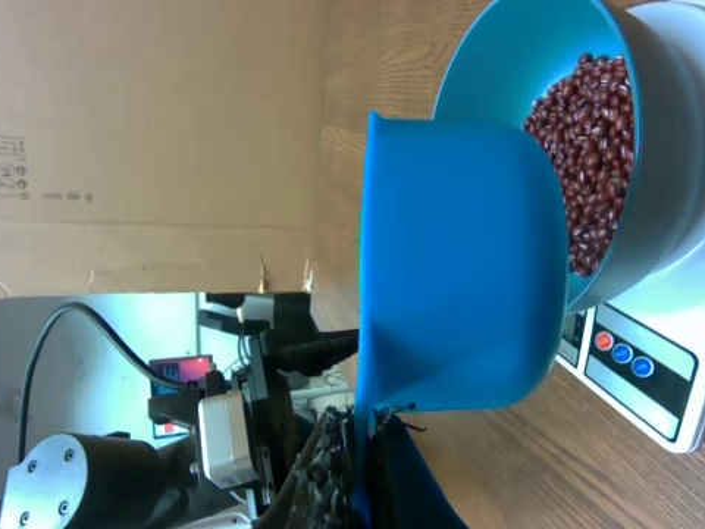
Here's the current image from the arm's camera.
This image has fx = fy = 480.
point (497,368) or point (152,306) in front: point (497,368)
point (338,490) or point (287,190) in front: point (338,490)
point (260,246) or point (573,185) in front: point (573,185)
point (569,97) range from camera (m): 0.263
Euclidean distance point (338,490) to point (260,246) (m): 0.991
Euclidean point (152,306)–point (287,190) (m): 2.975
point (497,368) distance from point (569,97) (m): 0.225
